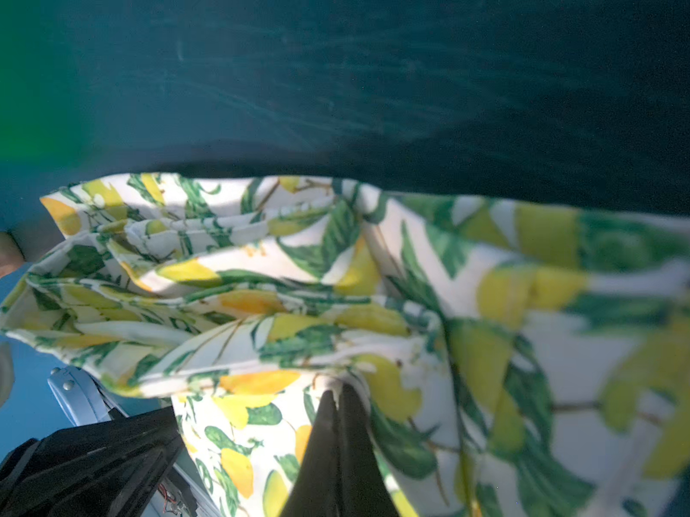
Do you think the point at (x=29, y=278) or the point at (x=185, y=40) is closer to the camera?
the point at (x=185, y=40)
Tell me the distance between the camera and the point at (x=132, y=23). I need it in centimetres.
about 8.5 cm
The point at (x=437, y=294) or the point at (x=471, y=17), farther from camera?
the point at (x=437, y=294)
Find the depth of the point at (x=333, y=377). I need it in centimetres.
about 8.4 cm
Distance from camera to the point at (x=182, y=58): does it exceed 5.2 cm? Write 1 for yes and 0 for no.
1
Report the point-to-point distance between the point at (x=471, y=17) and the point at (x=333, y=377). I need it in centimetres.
about 8.1 cm
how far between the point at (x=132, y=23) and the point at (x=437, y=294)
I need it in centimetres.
about 11.9 cm
